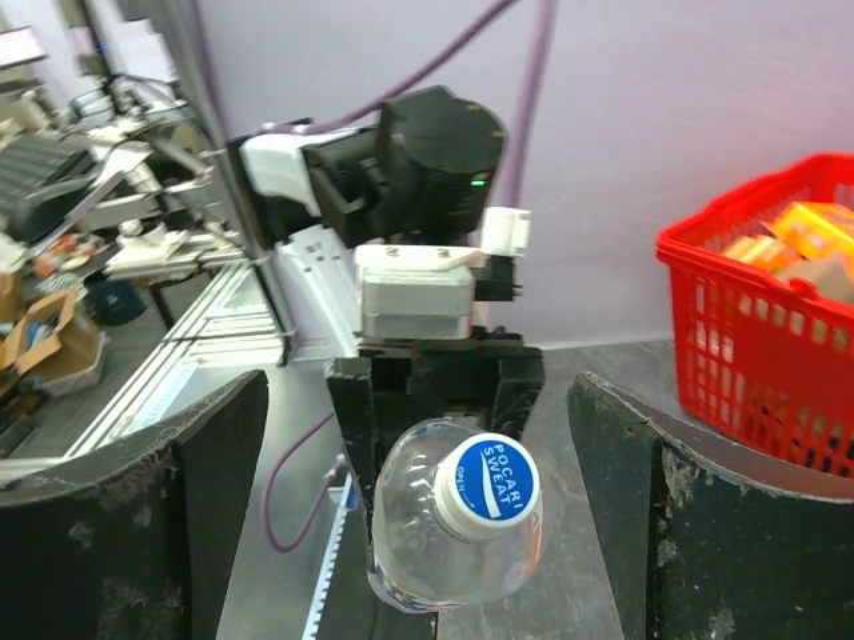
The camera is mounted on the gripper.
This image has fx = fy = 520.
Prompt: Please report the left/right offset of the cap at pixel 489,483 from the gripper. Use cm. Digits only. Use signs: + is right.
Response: +2.2

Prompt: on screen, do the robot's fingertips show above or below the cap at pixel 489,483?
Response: above

